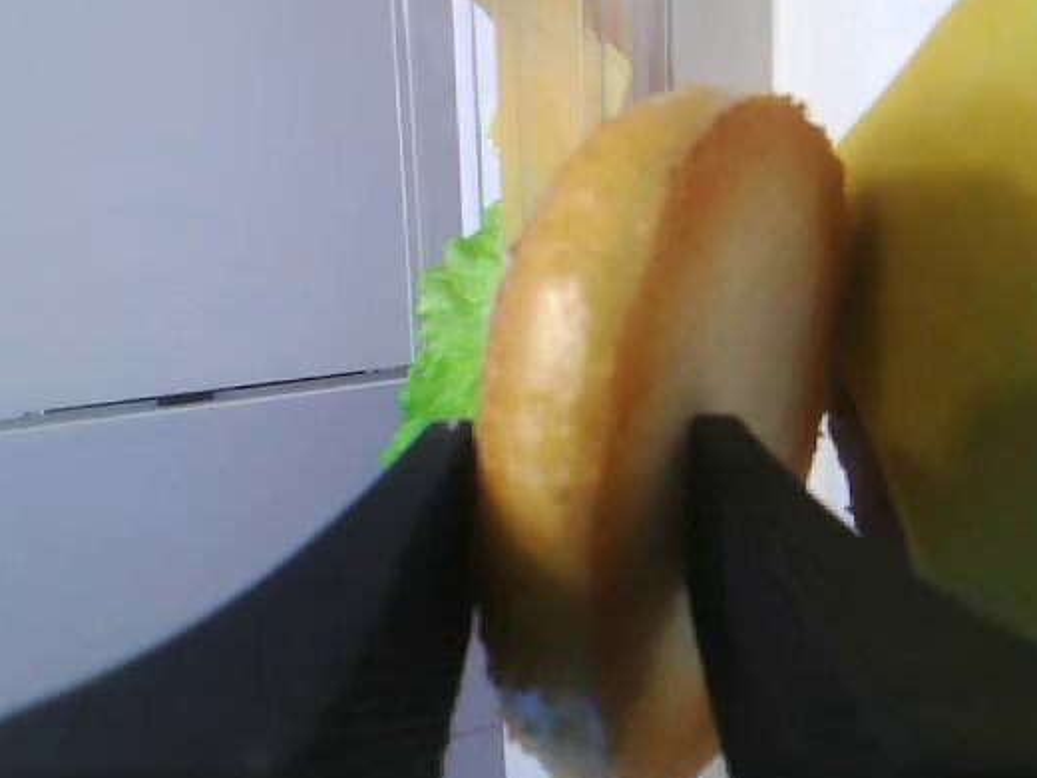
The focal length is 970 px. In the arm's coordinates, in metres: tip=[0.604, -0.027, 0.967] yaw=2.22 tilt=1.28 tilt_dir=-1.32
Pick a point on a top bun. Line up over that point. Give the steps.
Top bun: pixel (649, 446)
Going straight down, the gripper lands at: (960, 496)
Error right in the picture ≈ 0.015 m, ignoring height (the point only appears left of the landing spot because of the viewpoint)
Error up in the picture ≈ 0.011 m
Picture right, in the arm's axes = (cos(yaw), sin(yaw)) = (cos(2.22), sin(2.22)) = (-0.605, 0.797)
Picture up, in the arm's axes = (-sin(yaw), cos(yaw)) = (-0.797, -0.605)
Move = error right × picture right + error up × picture up = 0.015 × (-0.605, 0.797) + 0.011 × (-0.797, -0.605) = (-0.018, 0.005) m
Target = tip + move = (0.604, -0.027) + (-0.018, 0.005) = (0.586, -0.022) m
Distance to move = √((-0.018)² + 0.005²) = 0.019 m
Lined up to begin with (within 0.02 m)? 0.019 < 0.02, so yes
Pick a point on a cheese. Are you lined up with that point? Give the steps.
Cheese: pixel (1018, 408)
Going straight down, the gripper lands at: (960, 496)
Error right in the picture ≈ 0.012 m
Error up in the picture ≈ 0.014 m
Picture right, in the arm's axes = (cos(yaw), sin(yaw)) = (cos(2.22), sin(2.22)) = (-0.605, 0.797)
Picture up, in the arm's axes = (-sin(yaw), cos(yaw)) = (-0.797, -0.605)
Move = error right × picture right + error up × picture up = 0.012 × (-0.605, 0.797) + 0.014 × (-0.797, -0.605) = (-0.018, 0.001) m
Target = tip + move = (0.604, -0.027) + (-0.018, 0.001) = (0.586, -0.026) m
Distance to move = √((-0.018)² + 0.001²) = 0.018 m
Lined up (within 0.02 m)? 0.018 < 0.02, so yes
